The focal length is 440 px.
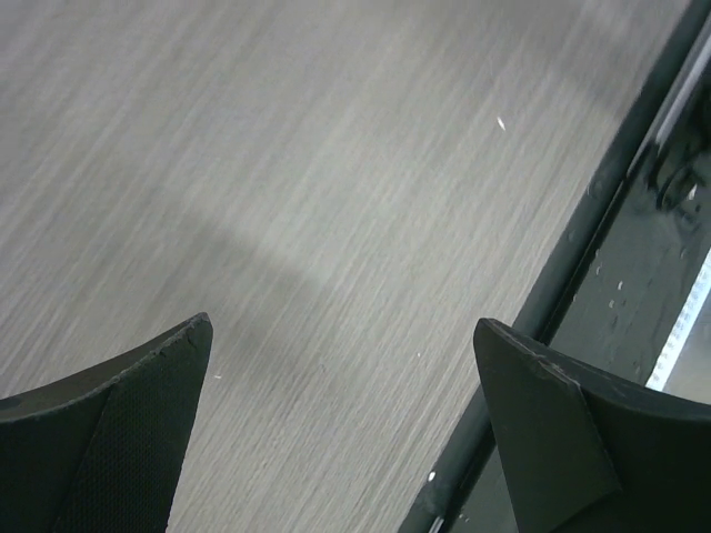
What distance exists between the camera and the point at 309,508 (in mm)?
303

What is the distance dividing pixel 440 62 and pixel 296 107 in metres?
0.119

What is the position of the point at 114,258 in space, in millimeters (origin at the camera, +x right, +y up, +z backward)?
(-151, 7, -270)

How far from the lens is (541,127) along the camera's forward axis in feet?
1.170

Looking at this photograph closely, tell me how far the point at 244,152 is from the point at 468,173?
168mm

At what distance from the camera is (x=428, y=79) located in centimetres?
32.8

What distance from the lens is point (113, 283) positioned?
0.270m

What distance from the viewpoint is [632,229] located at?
0.380 m

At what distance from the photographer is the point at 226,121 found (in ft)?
0.945

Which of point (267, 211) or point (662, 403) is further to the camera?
point (267, 211)

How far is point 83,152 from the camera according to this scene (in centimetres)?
26.5

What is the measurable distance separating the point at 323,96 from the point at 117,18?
13.7 cm

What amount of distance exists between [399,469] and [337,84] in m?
0.283

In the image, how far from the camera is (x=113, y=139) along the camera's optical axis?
0.884 feet

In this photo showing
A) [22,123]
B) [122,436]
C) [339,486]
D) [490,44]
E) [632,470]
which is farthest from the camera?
[490,44]

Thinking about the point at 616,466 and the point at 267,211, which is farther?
the point at 267,211

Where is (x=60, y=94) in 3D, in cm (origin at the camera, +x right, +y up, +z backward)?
(-18.0, 10.6, -26.2)
